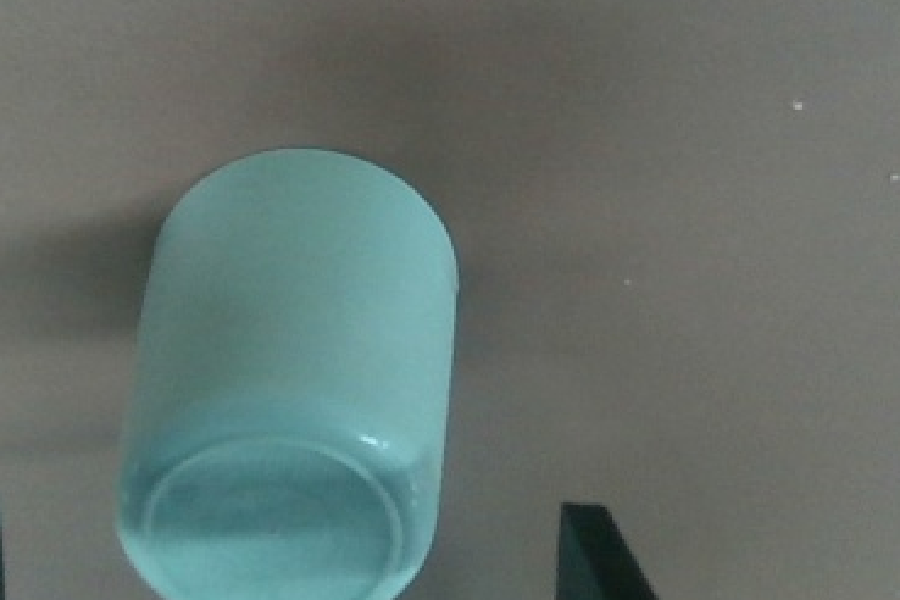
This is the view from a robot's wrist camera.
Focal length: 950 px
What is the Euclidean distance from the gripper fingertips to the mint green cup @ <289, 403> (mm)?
26 mm
